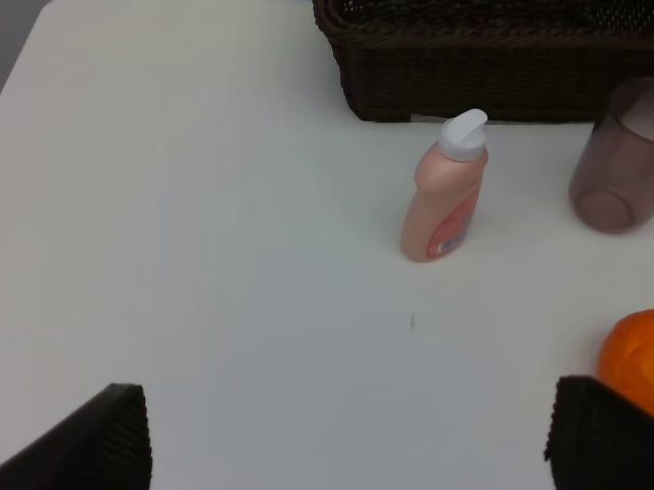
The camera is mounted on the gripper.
Q: Find the distance between point (130,59) and the camera. Measure in inches. Digits only.
A: 24.3
Q: Which is further off, point (571,95) or point (267,360)?
A: point (571,95)
Q: distance camera point (277,135)
Measure in inches. Digits only.
A: 21.7
Q: Estimate depth: point (614,347). Measure in inches. Digits only.
A: 15.0
Q: what depth is point (516,242) at
Measure in inches. Digits only.
A: 18.9
Q: Please report the distance between the lens and point (314,199). Measure in inches. Digits only.
A: 19.9
Q: How far apart are point (130,59) and point (267,360) in real space, point to point, in inches? Digits only.
A: 14.4
